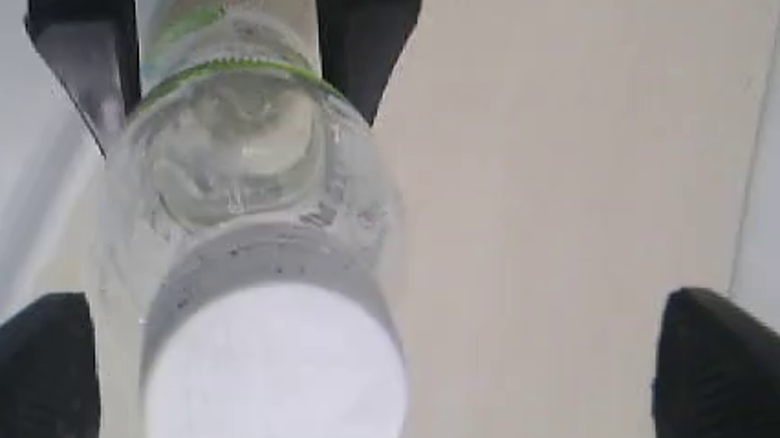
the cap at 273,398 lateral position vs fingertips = left 1.6 centimetres
